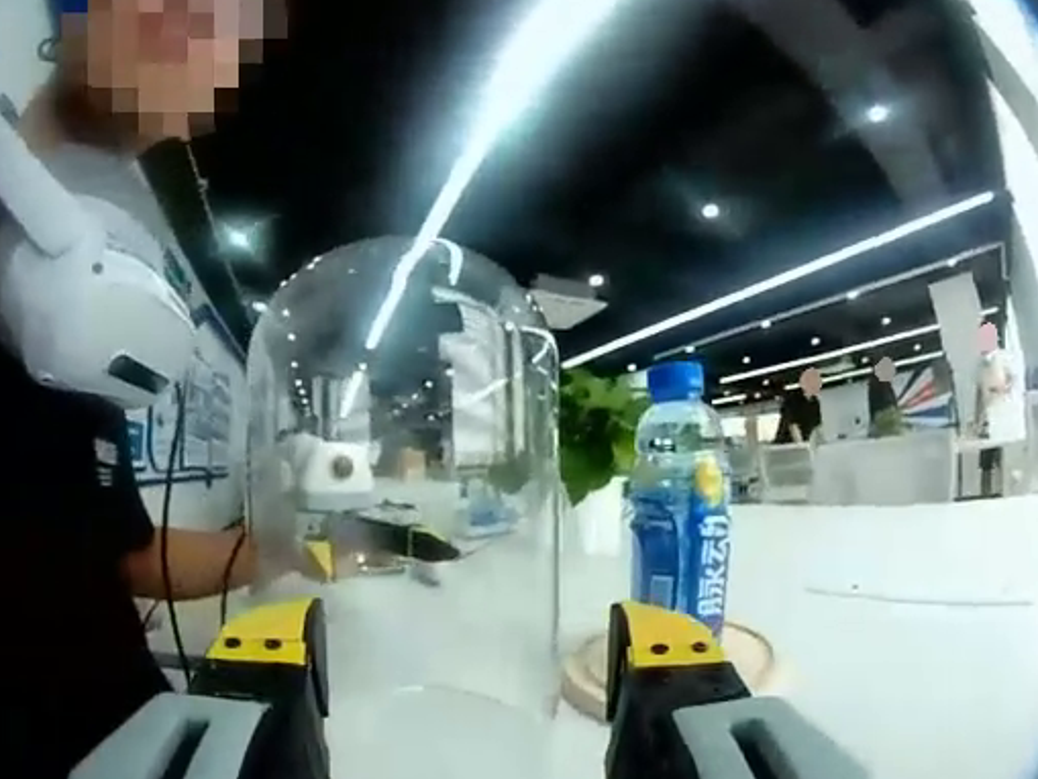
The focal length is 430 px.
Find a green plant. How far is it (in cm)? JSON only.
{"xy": [598, 431], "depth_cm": 64.9}
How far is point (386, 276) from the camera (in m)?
0.174
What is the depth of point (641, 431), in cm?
27.0
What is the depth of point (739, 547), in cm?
58.7
